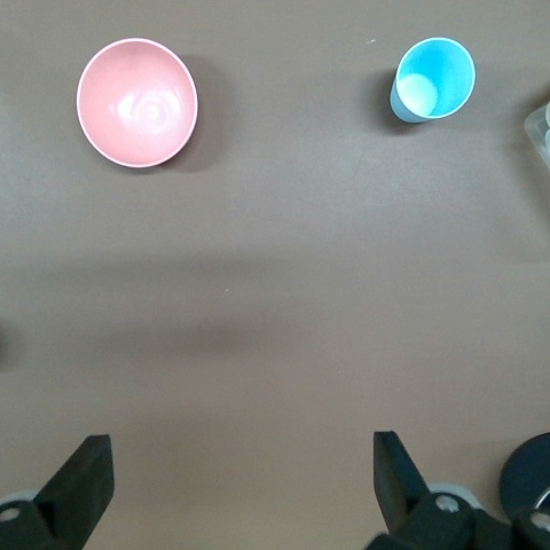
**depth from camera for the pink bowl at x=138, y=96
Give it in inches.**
It's 20.3 inches away.

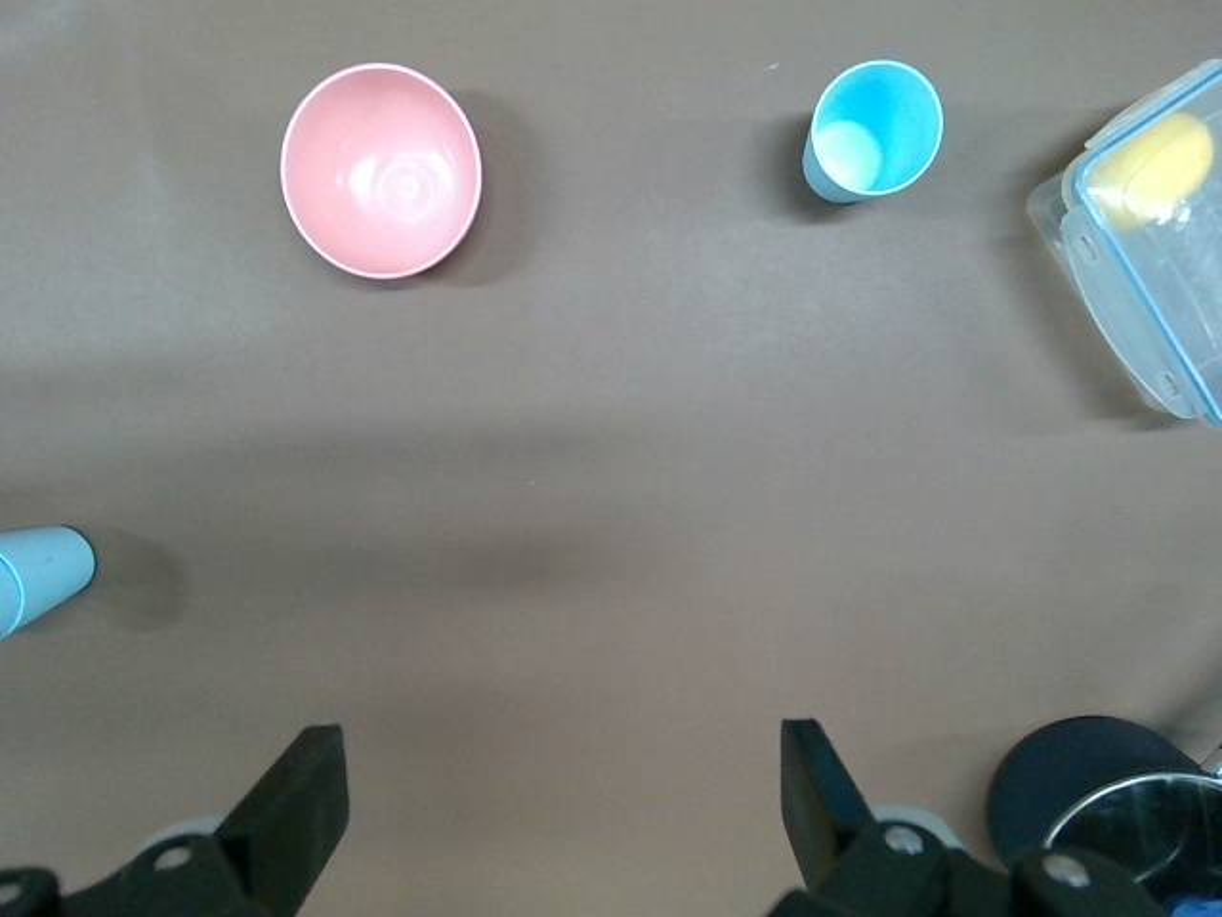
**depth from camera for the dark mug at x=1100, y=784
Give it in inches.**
It's 19.5 inches away.

